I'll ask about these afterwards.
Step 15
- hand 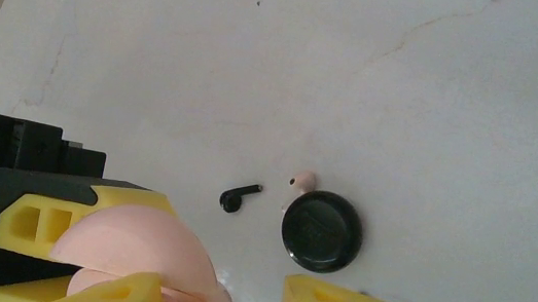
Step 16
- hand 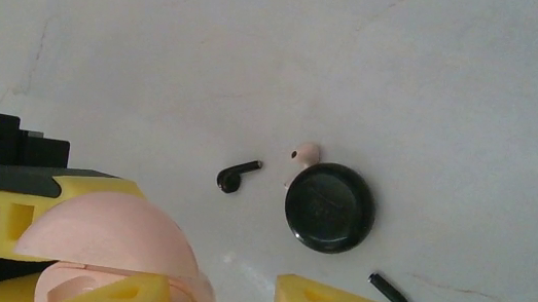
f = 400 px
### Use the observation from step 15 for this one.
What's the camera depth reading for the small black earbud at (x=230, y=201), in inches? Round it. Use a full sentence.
The camera is separated from the small black earbud at (x=230, y=201) by 11 in.

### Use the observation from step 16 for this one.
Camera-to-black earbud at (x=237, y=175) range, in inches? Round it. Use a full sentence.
Measured from the camera, the black earbud at (x=237, y=175) is 11 in away.

